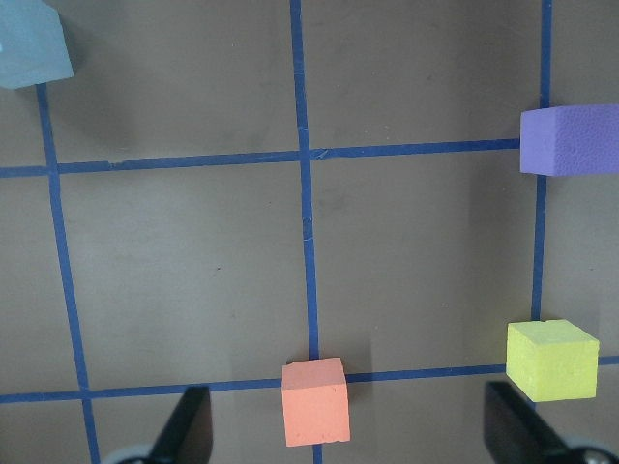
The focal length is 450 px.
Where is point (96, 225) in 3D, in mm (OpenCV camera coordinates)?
(-213, -6, 446)

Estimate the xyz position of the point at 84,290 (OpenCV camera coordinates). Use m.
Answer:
(-0.231, 0.059, 0.457)

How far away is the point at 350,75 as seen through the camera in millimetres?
428

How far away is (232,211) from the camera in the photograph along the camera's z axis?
0.447 meters

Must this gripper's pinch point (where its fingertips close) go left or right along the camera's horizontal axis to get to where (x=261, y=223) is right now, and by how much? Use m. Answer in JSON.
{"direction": "left", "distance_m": 0.062}

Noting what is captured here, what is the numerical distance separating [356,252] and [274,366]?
150mm

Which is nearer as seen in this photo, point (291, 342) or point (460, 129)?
point (460, 129)

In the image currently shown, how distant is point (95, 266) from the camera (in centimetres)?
45.3

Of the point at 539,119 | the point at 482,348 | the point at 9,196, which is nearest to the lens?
the point at 539,119

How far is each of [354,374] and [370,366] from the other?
0.020 meters

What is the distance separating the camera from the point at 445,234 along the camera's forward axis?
45.9 cm

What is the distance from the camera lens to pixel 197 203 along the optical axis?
1.460ft

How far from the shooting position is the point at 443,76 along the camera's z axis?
1.415 ft

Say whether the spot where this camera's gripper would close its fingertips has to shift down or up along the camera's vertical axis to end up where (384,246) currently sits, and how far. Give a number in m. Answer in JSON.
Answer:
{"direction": "up", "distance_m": 0.043}

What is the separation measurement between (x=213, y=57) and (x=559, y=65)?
0.332 meters

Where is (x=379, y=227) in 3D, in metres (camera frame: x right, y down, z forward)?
(0.069, -0.004, 0.456)

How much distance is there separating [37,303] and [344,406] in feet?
1.070

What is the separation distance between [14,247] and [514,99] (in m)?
0.515

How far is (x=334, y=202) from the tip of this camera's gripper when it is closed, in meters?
0.302

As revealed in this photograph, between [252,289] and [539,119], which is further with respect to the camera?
[252,289]

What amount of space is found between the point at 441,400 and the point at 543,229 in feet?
0.696

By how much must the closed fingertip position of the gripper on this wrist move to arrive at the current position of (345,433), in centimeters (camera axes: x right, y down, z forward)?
(2.1, 13.4, 26.7)

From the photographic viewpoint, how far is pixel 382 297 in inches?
18.45

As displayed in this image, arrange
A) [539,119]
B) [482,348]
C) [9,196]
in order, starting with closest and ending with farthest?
1. [539,119]
2. [9,196]
3. [482,348]

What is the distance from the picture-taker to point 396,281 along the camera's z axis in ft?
1.530

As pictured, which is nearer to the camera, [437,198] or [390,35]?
[390,35]

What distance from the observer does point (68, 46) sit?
0.416m
